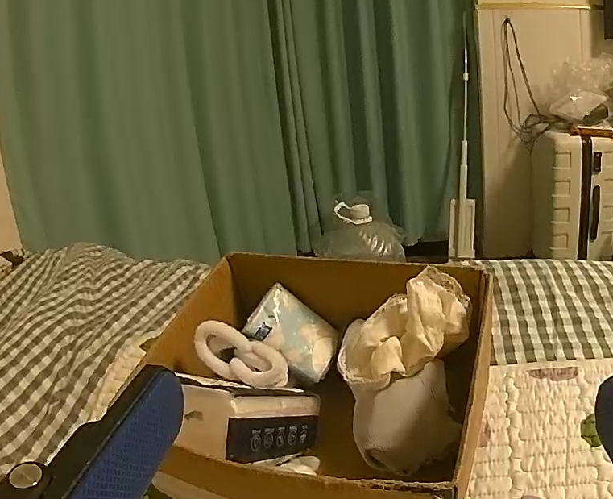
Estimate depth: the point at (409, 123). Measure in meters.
2.128
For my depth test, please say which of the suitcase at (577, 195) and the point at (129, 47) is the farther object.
suitcase at (577, 195)
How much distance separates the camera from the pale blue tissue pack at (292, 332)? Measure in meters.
0.392
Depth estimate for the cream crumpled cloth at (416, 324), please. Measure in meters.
0.324
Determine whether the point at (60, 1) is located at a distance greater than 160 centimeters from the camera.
Nope
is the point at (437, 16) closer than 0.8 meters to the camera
Nope
